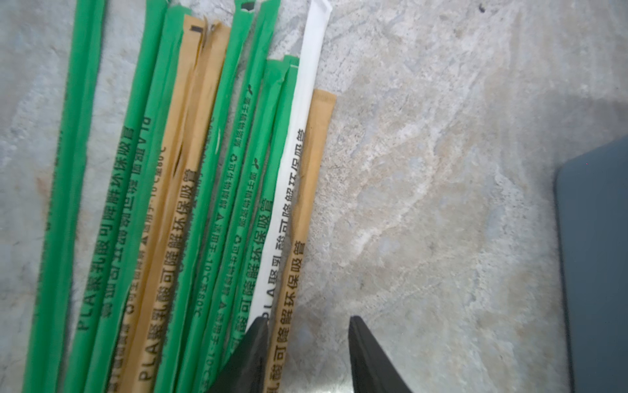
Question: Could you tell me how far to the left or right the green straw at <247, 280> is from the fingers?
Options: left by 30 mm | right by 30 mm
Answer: left by 30 mm

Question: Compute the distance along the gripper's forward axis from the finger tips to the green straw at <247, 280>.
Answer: 15 mm

